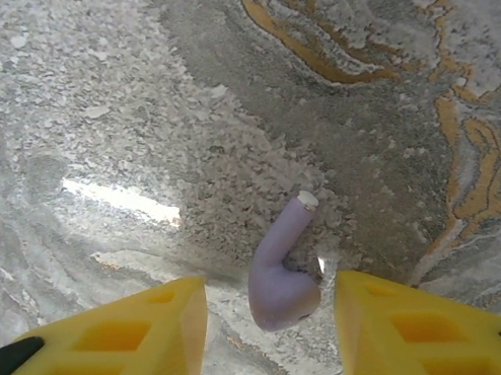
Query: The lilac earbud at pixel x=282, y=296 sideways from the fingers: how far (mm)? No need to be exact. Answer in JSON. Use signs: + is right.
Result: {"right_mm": 3}
